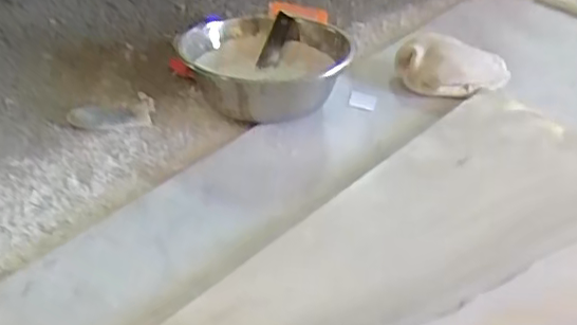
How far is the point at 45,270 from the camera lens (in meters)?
0.387

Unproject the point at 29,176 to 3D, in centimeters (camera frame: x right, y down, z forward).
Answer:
(-18.5, 1.0, 46.5)

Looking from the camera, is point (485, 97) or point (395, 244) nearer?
point (395, 244)

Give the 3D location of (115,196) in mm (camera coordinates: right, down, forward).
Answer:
(-122, 24, 460)

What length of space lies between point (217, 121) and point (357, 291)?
0.227 m

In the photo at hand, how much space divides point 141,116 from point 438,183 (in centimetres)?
24.4

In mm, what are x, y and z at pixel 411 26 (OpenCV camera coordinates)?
(155, -170, 829)

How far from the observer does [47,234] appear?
42.1 cm

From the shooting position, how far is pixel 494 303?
40.3 cm

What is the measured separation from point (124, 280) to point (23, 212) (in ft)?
0.319

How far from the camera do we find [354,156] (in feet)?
1.782

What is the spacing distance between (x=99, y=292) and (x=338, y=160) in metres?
0.236

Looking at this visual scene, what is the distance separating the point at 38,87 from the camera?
1.882 feet

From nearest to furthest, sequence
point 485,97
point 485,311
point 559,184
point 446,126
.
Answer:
point 485,311, point 559,184, point 446,126, point 485,97

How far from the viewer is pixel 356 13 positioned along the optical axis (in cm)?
86.5

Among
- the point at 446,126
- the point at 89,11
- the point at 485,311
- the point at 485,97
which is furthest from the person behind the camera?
the point at 89,11

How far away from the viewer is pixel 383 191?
470mm

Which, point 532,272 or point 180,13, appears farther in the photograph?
point 180,13

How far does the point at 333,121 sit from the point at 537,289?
0.743ft

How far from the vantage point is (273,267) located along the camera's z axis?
401 millimetres

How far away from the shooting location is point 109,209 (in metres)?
0.450

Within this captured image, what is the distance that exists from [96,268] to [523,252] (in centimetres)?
27.8

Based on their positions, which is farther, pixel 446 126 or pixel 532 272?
pixel 446 126
